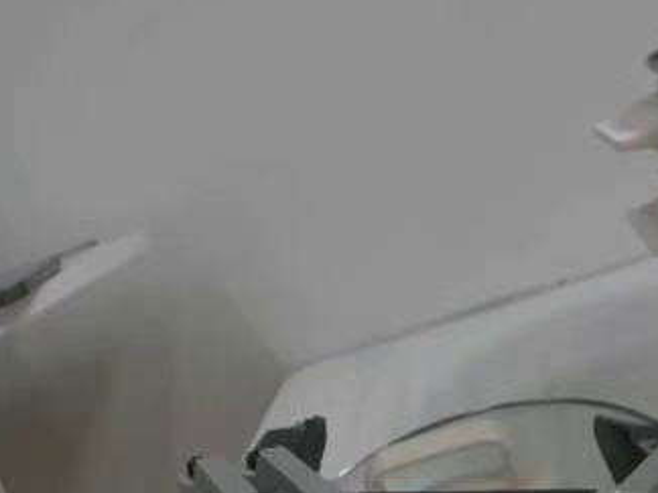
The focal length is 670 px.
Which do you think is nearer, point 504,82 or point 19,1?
point 504,82

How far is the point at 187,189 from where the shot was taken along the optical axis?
74.3 centimetres

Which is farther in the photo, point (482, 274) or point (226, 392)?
point (226, 392)

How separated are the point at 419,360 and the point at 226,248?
0.248 m

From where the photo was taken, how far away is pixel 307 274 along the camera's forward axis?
29.28 inches

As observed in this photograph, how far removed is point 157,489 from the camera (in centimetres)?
84.7

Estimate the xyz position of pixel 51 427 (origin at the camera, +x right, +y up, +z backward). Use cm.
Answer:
(-33.0, -21.8, -84.9)

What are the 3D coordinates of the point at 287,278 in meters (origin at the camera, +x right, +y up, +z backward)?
(-0.043, -0.036, -0.748)

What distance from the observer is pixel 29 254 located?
795 millimetres

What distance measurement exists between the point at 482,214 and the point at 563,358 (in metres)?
0.204

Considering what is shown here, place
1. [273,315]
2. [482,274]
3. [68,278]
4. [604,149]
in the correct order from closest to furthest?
1. [68,278]
2. [604,149]
3. [482,274]
4. [273,315]

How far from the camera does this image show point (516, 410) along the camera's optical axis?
483 millimetres

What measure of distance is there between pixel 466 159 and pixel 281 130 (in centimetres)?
19.3

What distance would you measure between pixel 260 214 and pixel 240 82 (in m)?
0.137

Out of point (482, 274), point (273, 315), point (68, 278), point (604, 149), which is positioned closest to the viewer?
point (68, 278)

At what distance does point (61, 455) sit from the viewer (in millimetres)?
857

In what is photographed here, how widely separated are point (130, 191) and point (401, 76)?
0.315 m

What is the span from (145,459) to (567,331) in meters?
0.539

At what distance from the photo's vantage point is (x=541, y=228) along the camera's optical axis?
26.97 inches

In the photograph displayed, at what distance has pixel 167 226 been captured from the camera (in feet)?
2.484

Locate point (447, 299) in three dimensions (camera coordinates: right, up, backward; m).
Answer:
(0.131, -0.058, -0.723)

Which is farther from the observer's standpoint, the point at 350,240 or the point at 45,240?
the point at 45,240

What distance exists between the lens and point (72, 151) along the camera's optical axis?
2.478 feet
